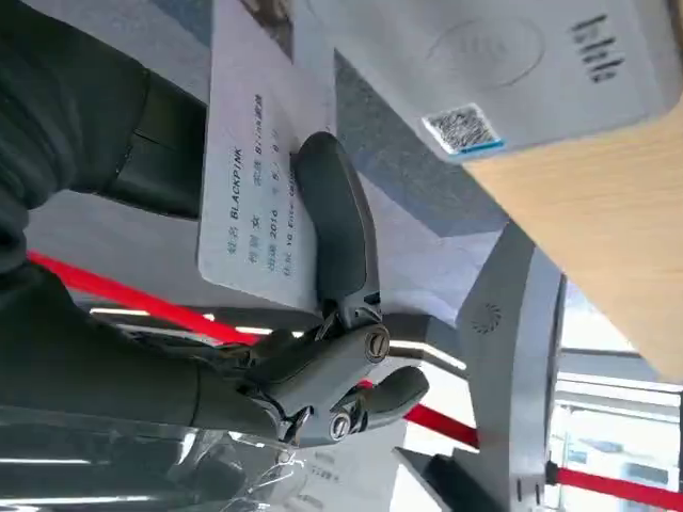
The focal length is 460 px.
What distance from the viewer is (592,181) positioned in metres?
0.223

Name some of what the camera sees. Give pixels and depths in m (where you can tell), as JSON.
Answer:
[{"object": "card", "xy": [258, 160]}, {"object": "grey sensor", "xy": [525, 64], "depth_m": 0.132}]

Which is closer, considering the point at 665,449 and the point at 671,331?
the point at 671,331

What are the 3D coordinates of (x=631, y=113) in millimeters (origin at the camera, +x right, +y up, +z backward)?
(88, 43, -138)

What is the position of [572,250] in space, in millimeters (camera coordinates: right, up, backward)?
(148, 4, -292)

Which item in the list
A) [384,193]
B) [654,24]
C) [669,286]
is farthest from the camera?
[384,193]

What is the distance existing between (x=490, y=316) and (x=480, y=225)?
2.244 ft

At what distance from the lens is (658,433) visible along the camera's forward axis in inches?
118.14

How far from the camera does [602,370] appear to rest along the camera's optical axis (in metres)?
2.919

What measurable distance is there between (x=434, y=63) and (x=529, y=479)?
122.1 cm

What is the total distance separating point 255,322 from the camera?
4686 mm

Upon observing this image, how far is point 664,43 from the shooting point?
12.1 centimetres

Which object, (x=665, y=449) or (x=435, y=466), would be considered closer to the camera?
(x=435, y=466)

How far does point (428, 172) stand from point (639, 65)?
150.1cm

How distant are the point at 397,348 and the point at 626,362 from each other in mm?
1458

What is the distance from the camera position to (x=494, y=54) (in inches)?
5.22

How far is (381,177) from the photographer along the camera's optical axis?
1.709m

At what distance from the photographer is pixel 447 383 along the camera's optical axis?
3229mm
